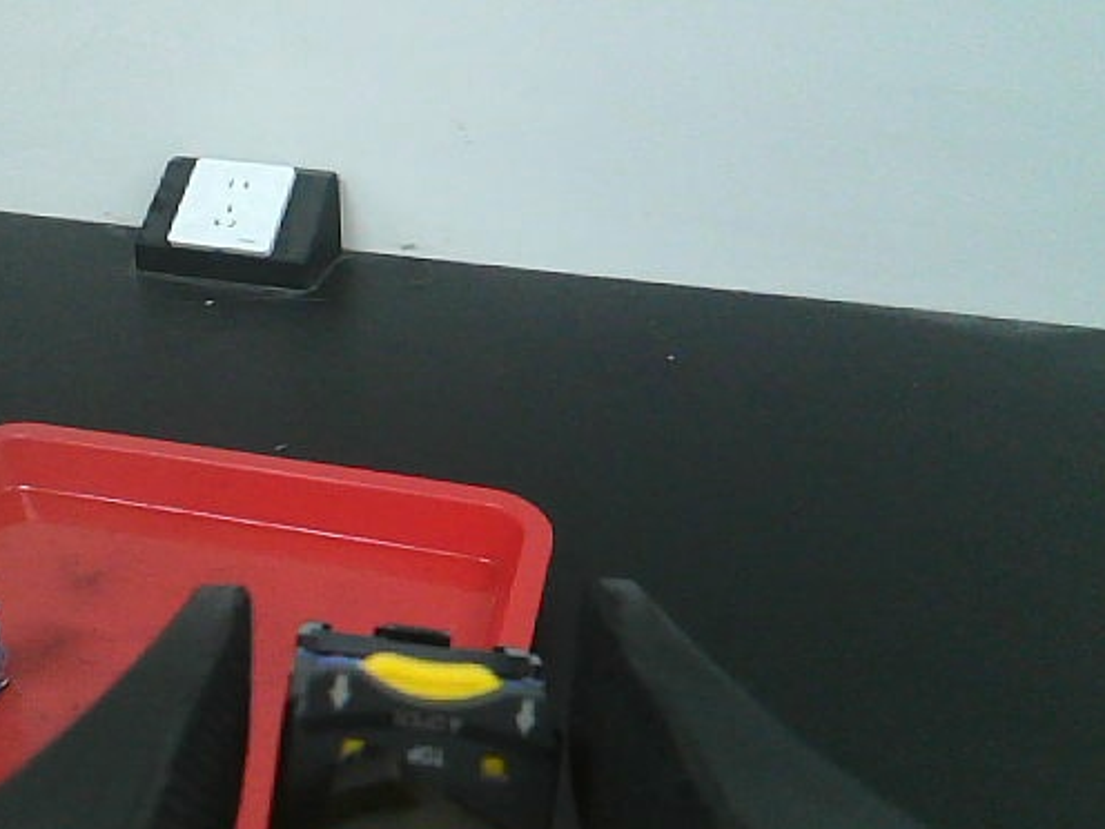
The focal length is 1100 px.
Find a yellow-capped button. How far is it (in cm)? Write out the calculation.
Location: (437, 680)
Edges: (363, 670), (498, 686)
Size in pixels = sqrt((498 - 363)^2 + (686 - 670)^2) = 136 px
True size ≈ 1.4 cm
Depth = focal length * true size / size in pixels = 1100 * 1.4 / 136 = 11.3 cm
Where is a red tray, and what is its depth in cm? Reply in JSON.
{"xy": [94, 531], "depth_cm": 58.9}
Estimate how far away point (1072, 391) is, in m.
0.736
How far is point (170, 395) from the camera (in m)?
0.721
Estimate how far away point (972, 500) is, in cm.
62.7
